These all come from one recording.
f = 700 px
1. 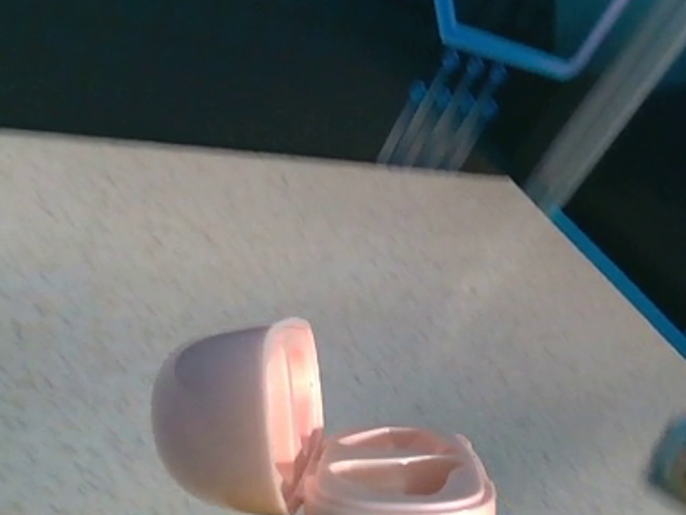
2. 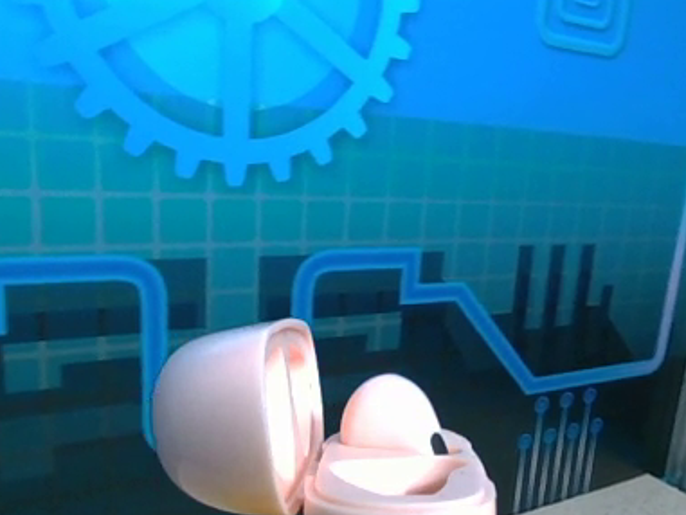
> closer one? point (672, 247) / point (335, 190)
point (335, 190)
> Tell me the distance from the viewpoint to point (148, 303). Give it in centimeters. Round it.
50
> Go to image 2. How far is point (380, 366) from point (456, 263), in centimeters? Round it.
12
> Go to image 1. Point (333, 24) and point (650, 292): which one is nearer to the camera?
point (333, 24)
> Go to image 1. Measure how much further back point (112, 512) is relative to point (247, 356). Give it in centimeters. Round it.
23
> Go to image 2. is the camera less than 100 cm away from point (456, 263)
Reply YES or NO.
YES
